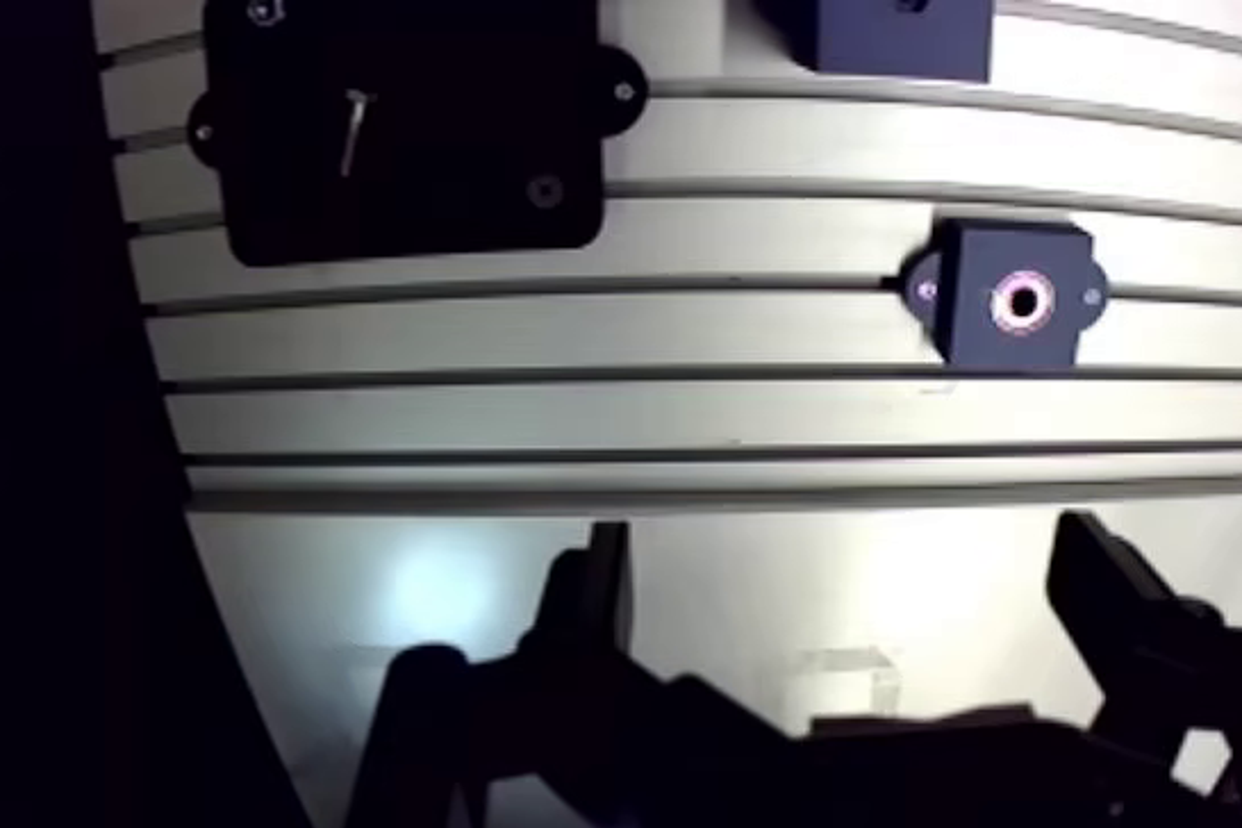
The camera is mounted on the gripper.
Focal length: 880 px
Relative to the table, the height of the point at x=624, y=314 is 0.00 metres.
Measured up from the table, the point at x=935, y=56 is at 0.07 metres.
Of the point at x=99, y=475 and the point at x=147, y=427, the point at x=99, y=475 is higher.
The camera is 0.43 metres above the table.
